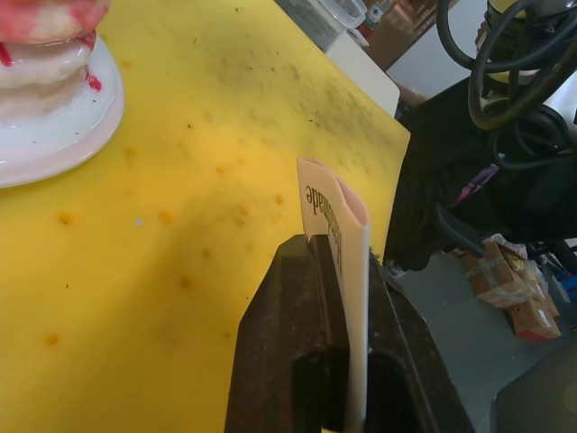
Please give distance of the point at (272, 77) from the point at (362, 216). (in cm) I get 24.7 cm.
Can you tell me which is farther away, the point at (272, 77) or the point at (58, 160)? It's the point at (272, 77).
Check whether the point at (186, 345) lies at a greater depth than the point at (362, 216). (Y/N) Y.
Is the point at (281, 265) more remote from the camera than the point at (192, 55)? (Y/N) N.
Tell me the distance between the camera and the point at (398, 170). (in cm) Close to 35.0 cm.
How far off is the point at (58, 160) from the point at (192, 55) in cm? Looks like 13.4 cm.
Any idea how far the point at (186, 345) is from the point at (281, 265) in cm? The distance is about 6.9 cm.
